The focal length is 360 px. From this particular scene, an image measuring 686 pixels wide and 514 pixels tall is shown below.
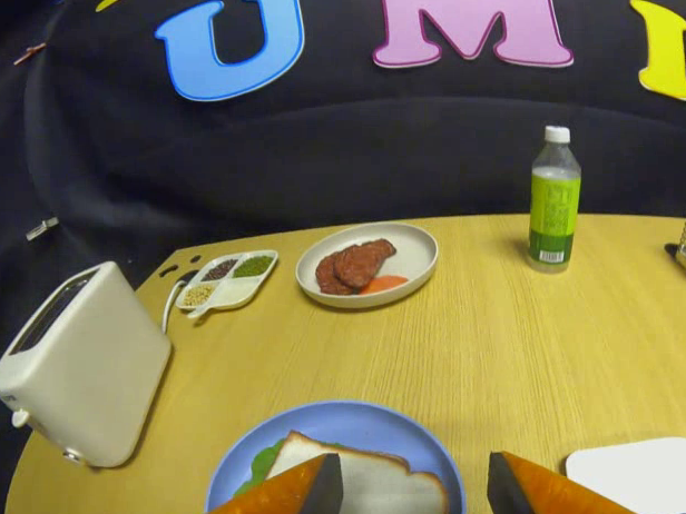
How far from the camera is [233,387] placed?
36.6 cm

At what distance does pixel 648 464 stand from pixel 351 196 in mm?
666

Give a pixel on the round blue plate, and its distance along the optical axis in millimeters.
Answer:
(362, 421), 268 millimeters

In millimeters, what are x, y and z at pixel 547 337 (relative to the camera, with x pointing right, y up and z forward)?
(213, -92, 331)

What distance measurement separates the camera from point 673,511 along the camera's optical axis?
0.372 feet

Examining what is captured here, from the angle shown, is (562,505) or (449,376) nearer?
(562,505)

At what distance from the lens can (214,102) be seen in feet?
2.093

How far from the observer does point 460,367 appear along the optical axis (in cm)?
32.6

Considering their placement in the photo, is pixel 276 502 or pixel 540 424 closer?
pixel 276 502

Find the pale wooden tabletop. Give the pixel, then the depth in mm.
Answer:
[518,352], 324 mm

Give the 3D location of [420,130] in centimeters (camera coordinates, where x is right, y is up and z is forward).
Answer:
(12.4, 26.2, 60.6)

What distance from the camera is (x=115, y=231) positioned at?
0.865 meters

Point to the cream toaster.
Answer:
(84, 363)

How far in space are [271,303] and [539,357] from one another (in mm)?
356

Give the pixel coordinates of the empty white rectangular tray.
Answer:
(652,476)

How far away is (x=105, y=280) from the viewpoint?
1.124 feet

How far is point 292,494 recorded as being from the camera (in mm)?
99

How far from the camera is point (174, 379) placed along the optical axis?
0.399 metres

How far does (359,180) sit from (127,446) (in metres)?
0.608

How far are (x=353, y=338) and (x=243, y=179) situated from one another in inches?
19.31

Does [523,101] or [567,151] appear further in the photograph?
[523,101]
